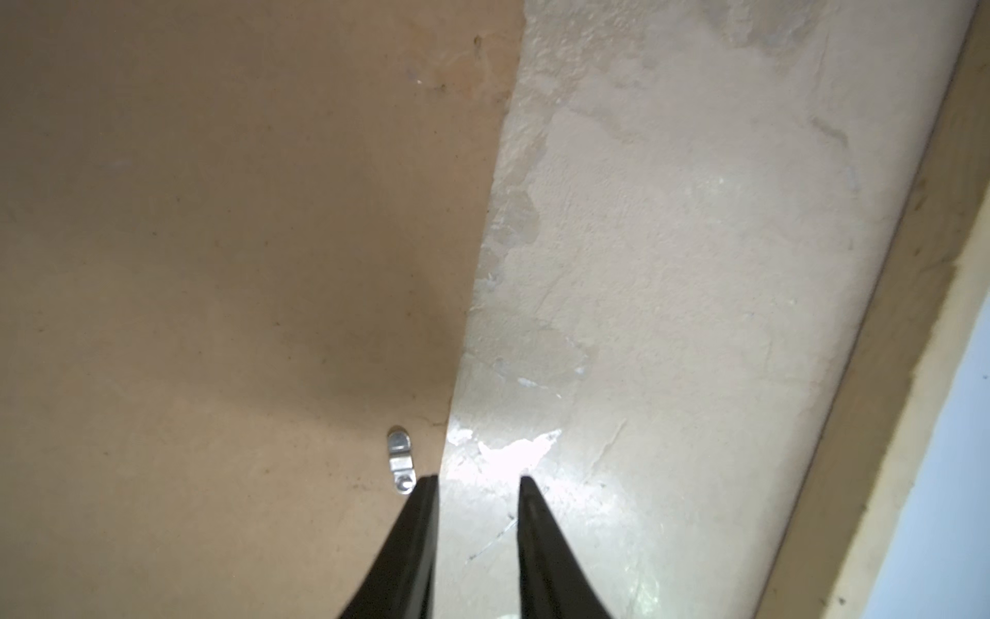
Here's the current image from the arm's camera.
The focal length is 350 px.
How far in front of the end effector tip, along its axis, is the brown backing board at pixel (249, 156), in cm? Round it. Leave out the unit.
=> 6
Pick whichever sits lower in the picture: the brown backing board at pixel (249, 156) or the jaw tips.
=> the jaw tips
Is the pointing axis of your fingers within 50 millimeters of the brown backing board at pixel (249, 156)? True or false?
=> false
